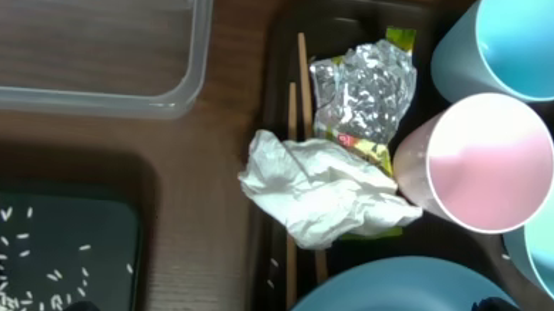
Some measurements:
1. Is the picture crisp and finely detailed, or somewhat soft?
Somewhat soft
2. What is the Euclidean distance between the crumpled white napkin seen at column 320, row 189 and the black tray seen at column 108, row 232? Roughly is fine.
Straight line: 142mm.
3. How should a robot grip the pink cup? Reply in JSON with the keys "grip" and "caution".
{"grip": "hold the rim or sides gently", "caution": "avoid squeezing hard or knocking the nearby cups"}
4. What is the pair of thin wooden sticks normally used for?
Picking up food
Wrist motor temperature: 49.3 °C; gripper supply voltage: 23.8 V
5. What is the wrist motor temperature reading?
49.3 °C
6. Work out how far the black tray seen at column 108, row 232 is from the camera's viewpoint. Roughly is fine.
It's 305mm away.
